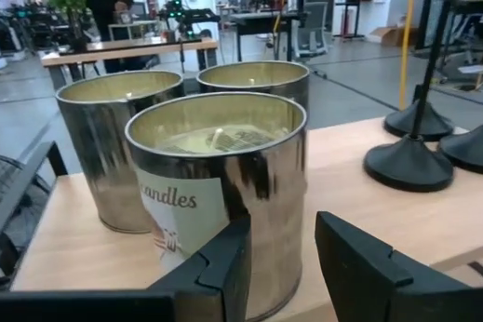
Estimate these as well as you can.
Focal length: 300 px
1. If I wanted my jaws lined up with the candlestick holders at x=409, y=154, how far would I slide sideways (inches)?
Right: 4.6in
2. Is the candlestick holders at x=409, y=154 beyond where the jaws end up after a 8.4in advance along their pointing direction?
No
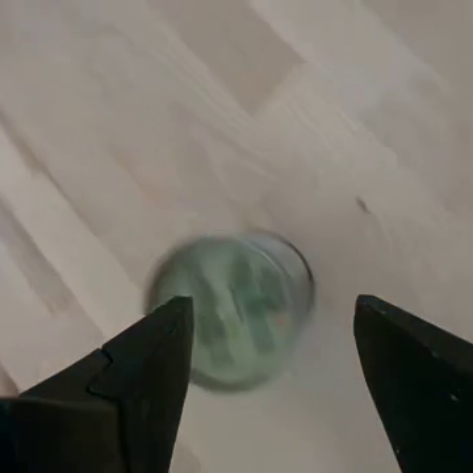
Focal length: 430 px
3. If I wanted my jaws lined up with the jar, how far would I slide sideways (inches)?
Left: 0.4in
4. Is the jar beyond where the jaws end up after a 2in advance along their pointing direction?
Yes
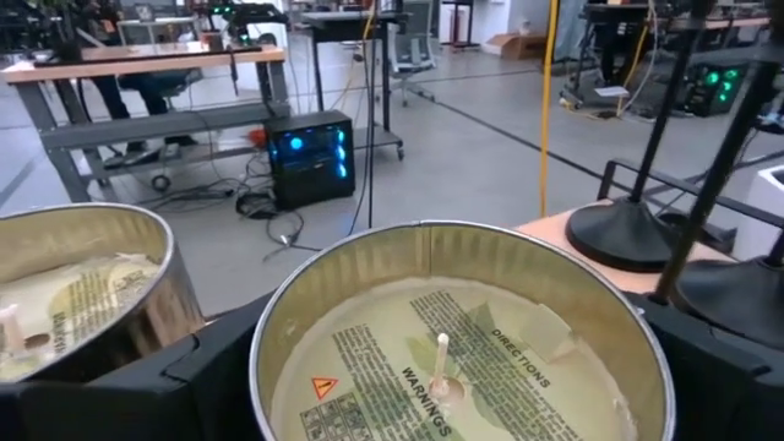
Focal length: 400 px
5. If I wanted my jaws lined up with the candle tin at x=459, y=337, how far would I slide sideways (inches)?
Right: 0.3in
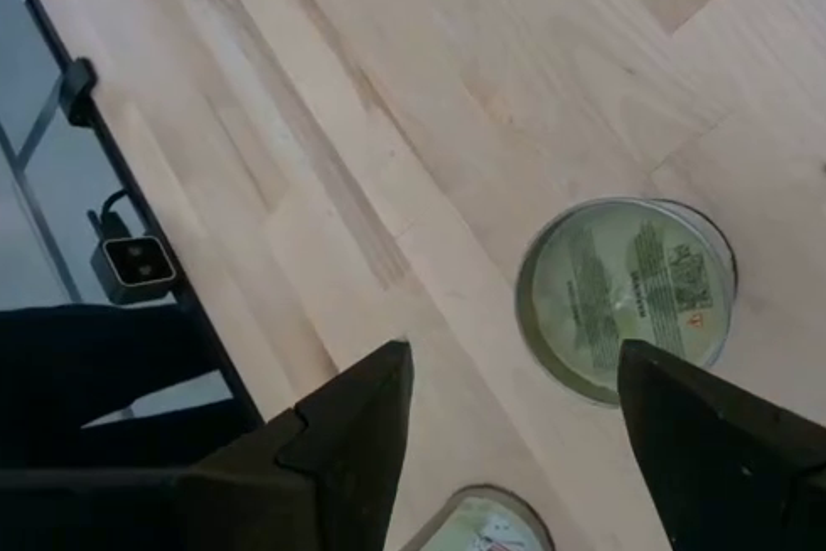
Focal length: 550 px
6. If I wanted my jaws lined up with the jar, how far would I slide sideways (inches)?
Right: 2.1in
